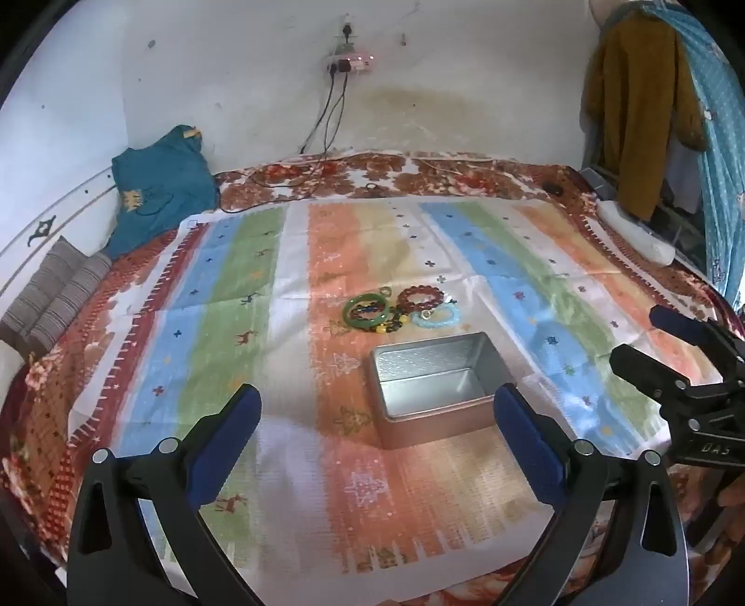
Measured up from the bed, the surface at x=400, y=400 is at 0cm.
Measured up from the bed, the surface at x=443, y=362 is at 2cm.
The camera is 29cm above the bed.
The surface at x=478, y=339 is 5cm above the bed.
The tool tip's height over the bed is 17cm.
